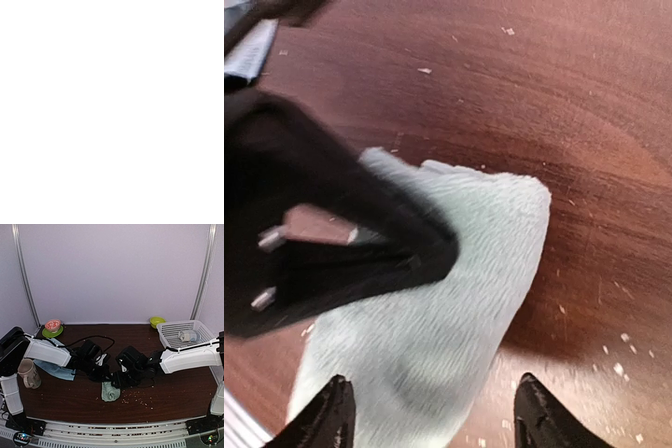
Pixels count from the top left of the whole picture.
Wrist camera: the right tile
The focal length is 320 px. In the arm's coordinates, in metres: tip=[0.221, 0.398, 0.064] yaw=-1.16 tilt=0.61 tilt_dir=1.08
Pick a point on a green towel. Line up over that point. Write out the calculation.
Green towel: pixel (474, 281)
Where the gripper would land: (446, 377)
Error right in the picture: about 0.008 m
Error up in the picture: about 0.034 m
Picture right, in the arm's axes = (cos(yaw), sin(yaw)) = (cos(-1.16), sin(-1.16)) = (0.399, -0.917)
Picture up, in the arm's axes = (-sin(yaw), cos(yaw)) = (0.917, 0.399)
Move = error right * picture right + error up * picture up = 0.008 * (0.399, -0.917) + 0.034 * (0.917, 0.399) = (0.034, 0.006) m
Goal = tip + move = (0.221, 0.398) + (0.034, 0.006) = (0.255, 0.404) m
Length of the move = sqrt(0.034^2 + 0.006^2) = 0.035 m
Lined up before the move (within 0.02 m)? 0.035 >= 0.02, so no
